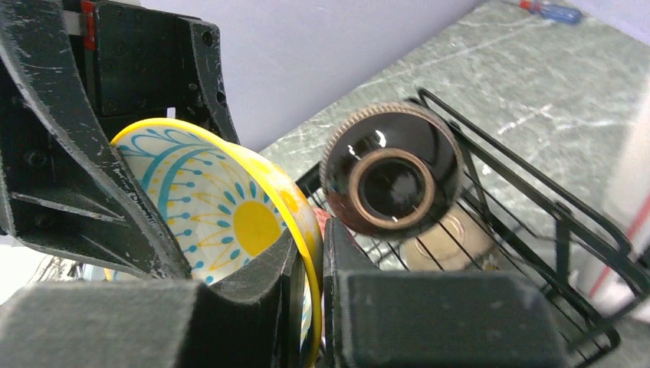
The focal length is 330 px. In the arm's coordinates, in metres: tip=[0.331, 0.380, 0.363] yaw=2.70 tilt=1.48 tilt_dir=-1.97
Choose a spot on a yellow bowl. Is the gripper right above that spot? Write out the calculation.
Yellow bowl: at (204, 178)
Spot straight below the gripper: (318, 224)
Gap right in the image ~ -0.046 m
Gap up in the image ~ 0.022 m
Image right, in the arm's axes = (cos(yaw), sin(yaw)) = (cos(2.70), sin(2.70)) = (-0.904, 0.427)
Image up, in the arm's axes = (-sin(yaw), cos(yaw)) = (-0.427, -0.904)
Move = gap right * image right + gap up * image up = -0.046 * (-0.904, 0.427) + 0.022 * (-0.427, -0.904) = (0.032, -0.040) m
Goal = tip + move = (0.331, 0.380) + (0.032, -0.040) = (0.363, 0.340) m
Distance to move = sqrt(0.032**2 + (-0.040)**2) = 0.051 m
Lined up (within 0.02 m)? 0.051 >= 0.02, so no
